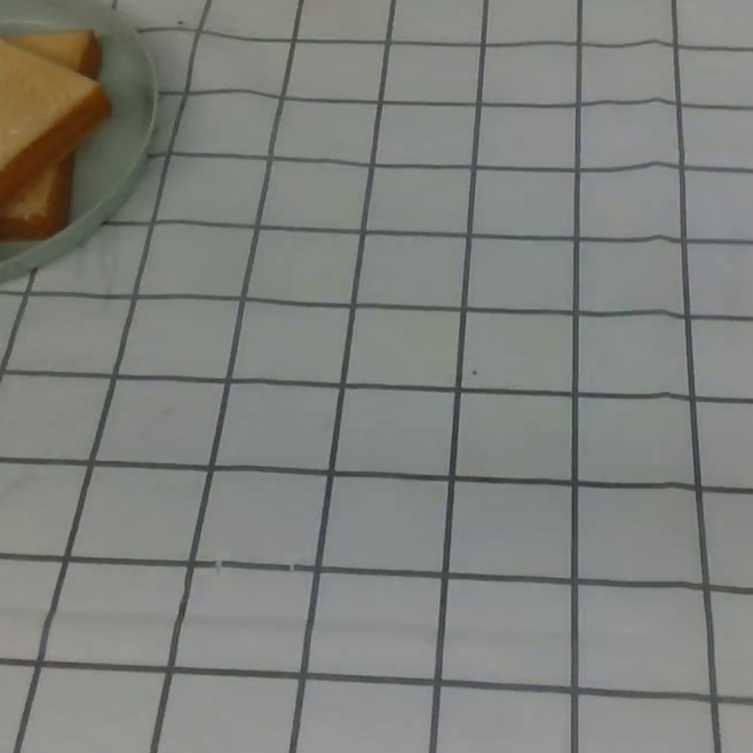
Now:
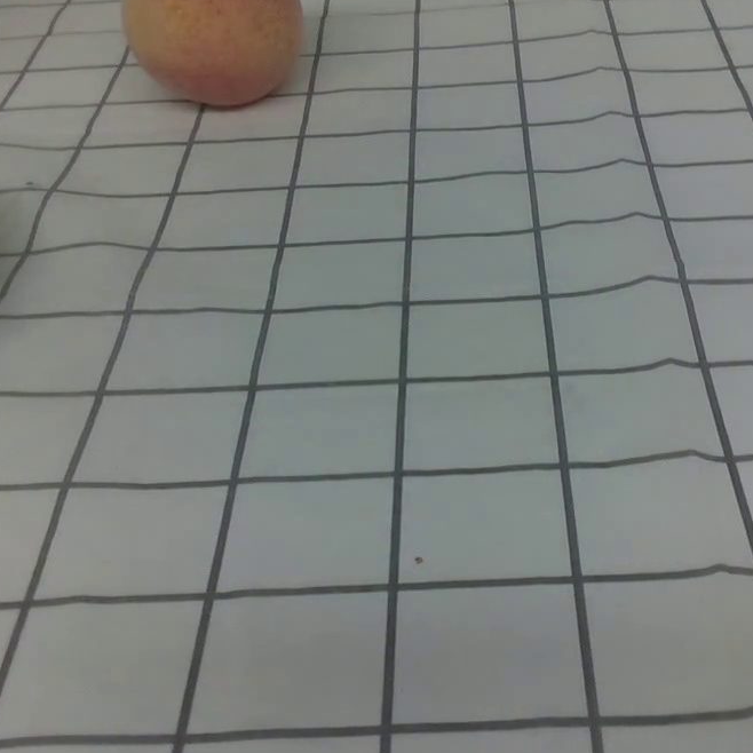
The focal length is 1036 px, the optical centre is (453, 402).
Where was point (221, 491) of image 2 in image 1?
[345, 312]
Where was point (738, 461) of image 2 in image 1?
[693, 319]
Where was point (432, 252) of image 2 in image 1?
[496, 120]
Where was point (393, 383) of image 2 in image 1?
[462, 237]
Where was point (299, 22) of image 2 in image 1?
out of view
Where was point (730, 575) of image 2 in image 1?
[671, 399]
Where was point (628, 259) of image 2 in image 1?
[643, 143]
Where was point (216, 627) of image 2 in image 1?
[347, 408]
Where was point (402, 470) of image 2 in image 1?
[466, 307]
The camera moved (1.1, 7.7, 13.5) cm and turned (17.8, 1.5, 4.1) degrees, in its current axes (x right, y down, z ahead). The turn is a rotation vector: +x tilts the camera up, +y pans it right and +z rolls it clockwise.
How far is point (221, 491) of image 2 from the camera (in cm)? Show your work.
Same point in image 1: (345, 312)
Lens distortion: small
Corrected for the turn = (345, 312) rotated by (-17.8, -1.5, -4.1) degrees = (320, 647)
Disparity in y = 647 - 491 = 156 px
Pixels from centre = 647 - 402 = 245 px
Depth = (focal length · move down - pixels from centre · move ahead) / disparity = (1036 · 7.7 - 245 · 13.5) / 156 = (7977.2 - 3307.5) / 156 = 4669.7 / 156 = 29.9 cm
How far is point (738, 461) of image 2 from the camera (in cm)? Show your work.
Same point in image 1: (693, 319)
Lens distortion: small
Corrected for the turn = (693, 319) rotated by (-17.8, -1.5, -4.1) degrees = (674, 628)
Disparity in y = 628 - 461 = 167 px
Pixels from centre = 628 - 402 = 226 px
Depth = (focal length · move down - pixels from centre · move ahead) / disparity = (1036 · 7.7 - 226 · 13.5) / 167 = (7977.2 - 3051) / 167 = 4926.2 / 167 = 29.5 cm
